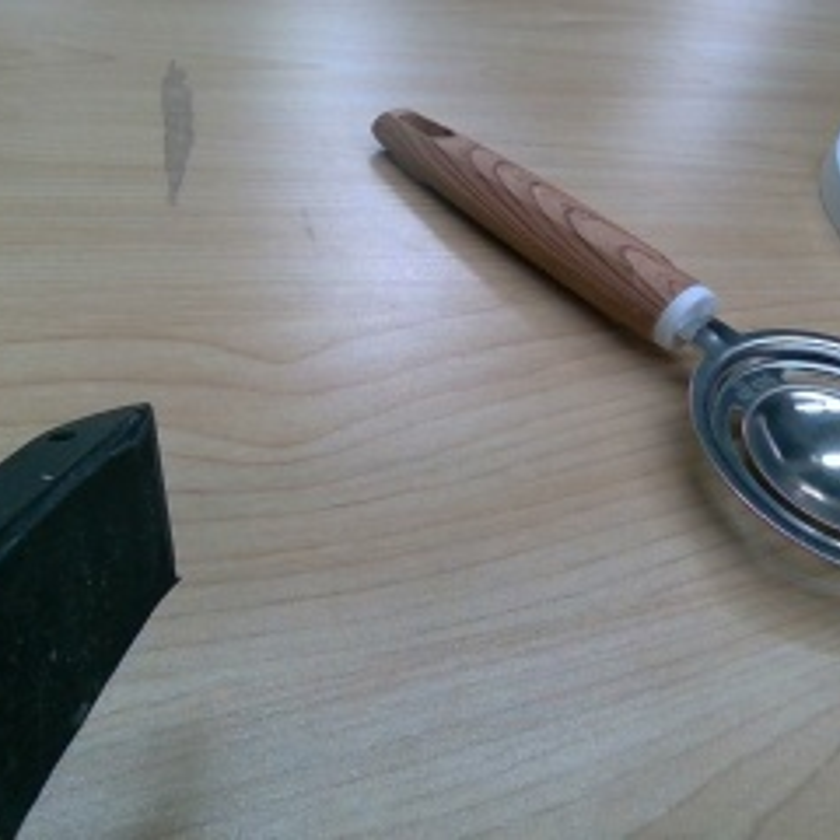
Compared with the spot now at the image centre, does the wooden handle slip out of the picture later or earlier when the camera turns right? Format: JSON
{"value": "later"}
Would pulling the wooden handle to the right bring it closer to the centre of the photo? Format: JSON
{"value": "no"}
